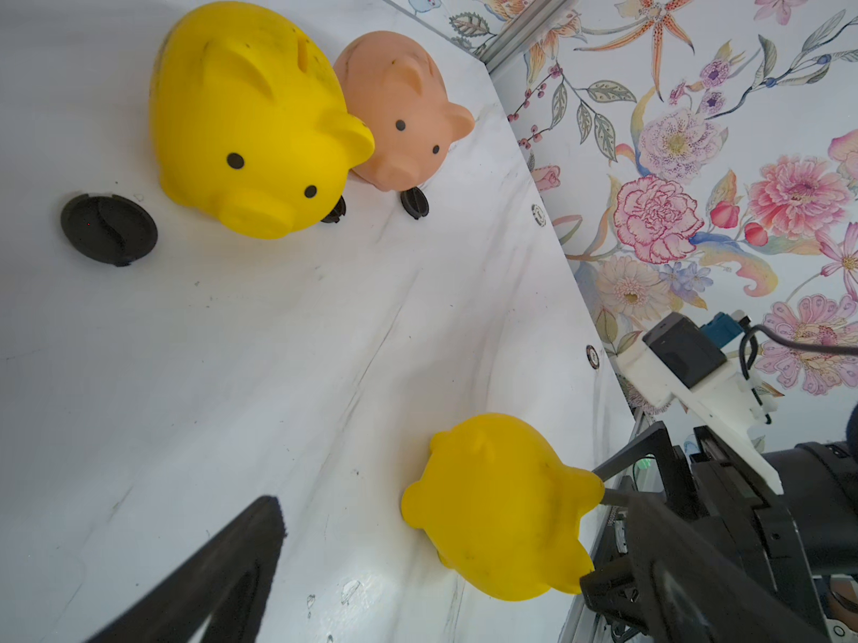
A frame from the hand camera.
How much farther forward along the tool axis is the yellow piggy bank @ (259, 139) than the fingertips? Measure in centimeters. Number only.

12.4

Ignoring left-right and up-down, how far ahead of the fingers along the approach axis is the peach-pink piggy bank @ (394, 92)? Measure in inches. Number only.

9.3

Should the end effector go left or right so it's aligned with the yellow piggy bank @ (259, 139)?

left

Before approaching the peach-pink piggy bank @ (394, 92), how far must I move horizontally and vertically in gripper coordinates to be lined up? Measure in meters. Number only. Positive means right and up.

(-0.044, 0.104)

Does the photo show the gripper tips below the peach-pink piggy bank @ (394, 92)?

yes

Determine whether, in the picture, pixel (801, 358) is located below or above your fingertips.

above

